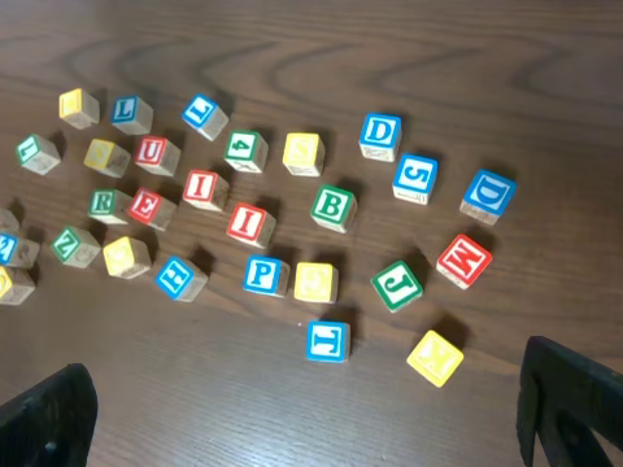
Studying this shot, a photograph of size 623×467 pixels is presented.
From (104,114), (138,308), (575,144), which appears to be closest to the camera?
(575,144)

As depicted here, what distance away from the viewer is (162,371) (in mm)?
391

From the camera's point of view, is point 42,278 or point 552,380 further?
point 42,278

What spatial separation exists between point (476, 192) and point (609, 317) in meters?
0.132

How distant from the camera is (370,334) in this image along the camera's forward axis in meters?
0.356

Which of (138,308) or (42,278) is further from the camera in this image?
(42,278)

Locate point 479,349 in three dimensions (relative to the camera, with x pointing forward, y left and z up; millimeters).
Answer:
(334, -131, -91)

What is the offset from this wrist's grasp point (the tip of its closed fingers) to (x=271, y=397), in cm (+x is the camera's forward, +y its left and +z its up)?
(26.8, 3.0, -10.7)

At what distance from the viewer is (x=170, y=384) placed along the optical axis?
38.7cm

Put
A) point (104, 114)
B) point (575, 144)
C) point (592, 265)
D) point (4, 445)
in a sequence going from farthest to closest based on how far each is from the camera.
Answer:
point (104, 114) > point (575, 144) > point (592, 265) > point (4, 445)

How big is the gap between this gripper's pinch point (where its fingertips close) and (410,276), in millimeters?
248

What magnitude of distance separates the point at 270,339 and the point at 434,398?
0.143 m

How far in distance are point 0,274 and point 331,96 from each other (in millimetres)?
392

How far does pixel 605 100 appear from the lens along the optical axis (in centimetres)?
35.6

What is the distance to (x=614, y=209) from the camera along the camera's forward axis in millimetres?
335

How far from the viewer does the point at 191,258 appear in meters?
0.412

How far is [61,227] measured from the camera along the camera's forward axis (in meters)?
0.460

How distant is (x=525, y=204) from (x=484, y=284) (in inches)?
2.94

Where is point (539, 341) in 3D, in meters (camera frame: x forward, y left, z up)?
(0.091, -0.048, -0.023)

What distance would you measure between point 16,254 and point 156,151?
19.3cm

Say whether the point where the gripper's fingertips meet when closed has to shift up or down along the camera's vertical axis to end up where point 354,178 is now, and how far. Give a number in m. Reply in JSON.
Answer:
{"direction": "up", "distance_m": 0.085}

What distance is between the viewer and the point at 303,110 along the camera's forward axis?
0.421 m

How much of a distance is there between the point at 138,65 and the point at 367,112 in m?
0.286

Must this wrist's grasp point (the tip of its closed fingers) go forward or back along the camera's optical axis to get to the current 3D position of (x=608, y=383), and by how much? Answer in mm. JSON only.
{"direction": "back", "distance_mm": 24}

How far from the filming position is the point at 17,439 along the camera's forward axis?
6.9 centimetres

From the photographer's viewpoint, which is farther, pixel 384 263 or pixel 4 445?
pixel 384 263

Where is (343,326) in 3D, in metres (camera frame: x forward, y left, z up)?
(0.334, -0.025, -0.073)
